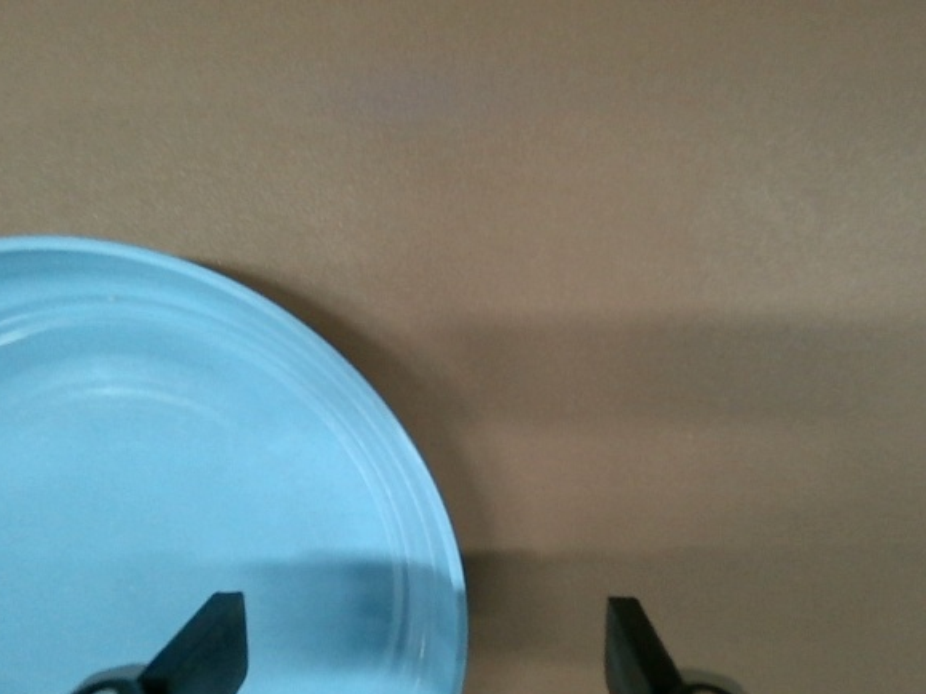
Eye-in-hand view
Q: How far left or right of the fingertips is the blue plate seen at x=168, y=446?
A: That's 74 millimeters left.
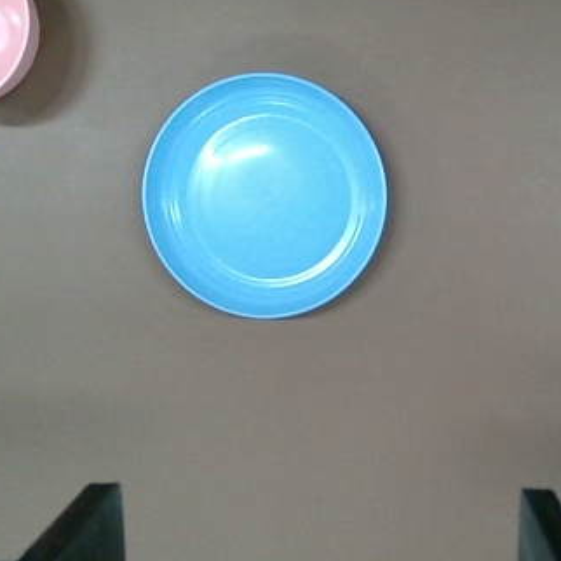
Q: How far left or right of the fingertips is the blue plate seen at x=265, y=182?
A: That's 74 millimeters left.
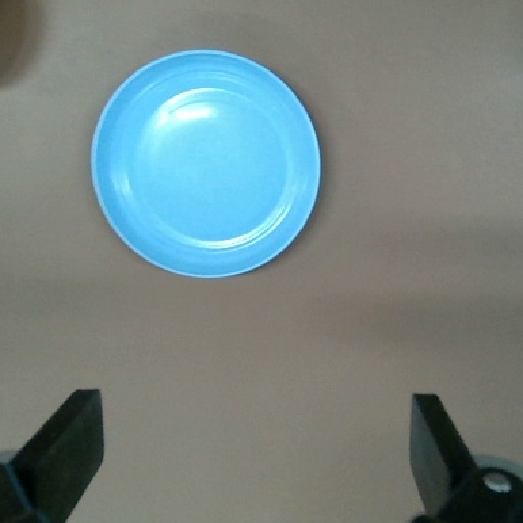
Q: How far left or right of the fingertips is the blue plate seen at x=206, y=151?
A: That's 67 millimeters left.
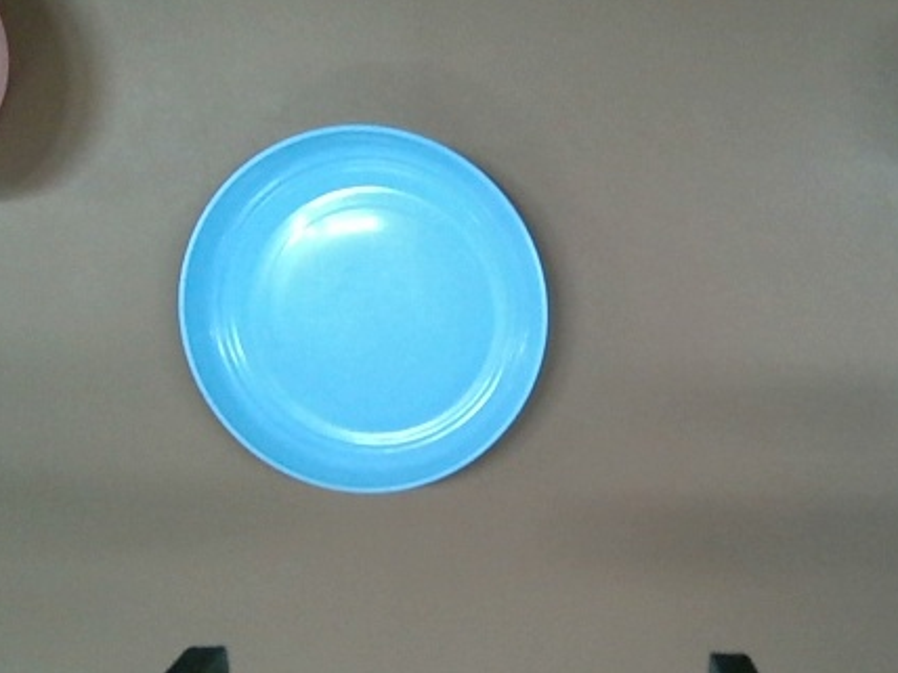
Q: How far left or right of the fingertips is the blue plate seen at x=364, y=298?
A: That's 79 millimeters left.
